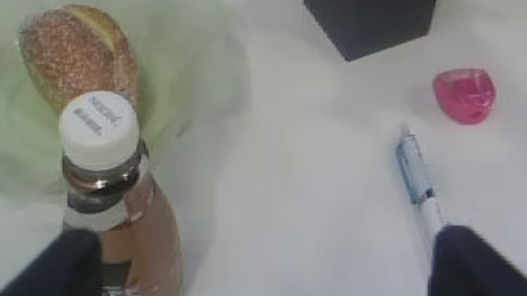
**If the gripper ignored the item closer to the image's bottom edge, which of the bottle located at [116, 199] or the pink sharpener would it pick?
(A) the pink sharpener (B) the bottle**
A

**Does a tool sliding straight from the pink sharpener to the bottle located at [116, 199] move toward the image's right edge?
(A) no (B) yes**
A

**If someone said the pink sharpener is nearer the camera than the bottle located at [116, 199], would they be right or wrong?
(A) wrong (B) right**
A

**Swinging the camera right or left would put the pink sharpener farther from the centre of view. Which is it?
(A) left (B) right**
A

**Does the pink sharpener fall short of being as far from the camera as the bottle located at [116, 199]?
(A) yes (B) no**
B

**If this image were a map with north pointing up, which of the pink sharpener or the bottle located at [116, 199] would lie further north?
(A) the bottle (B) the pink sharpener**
B

